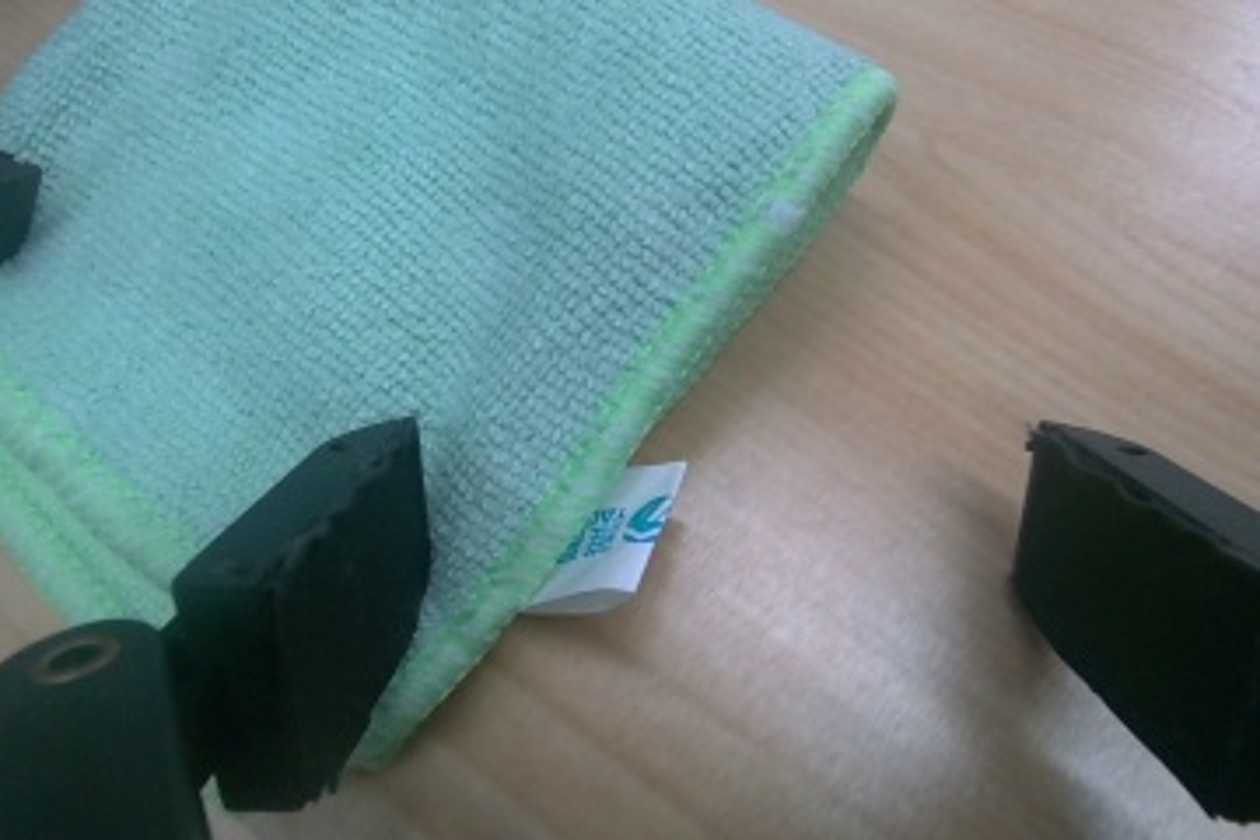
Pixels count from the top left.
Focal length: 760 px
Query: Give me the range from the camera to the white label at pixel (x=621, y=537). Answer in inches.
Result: It's 3.5 in away.
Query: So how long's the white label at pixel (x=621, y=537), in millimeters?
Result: I'd guess 25 mm.
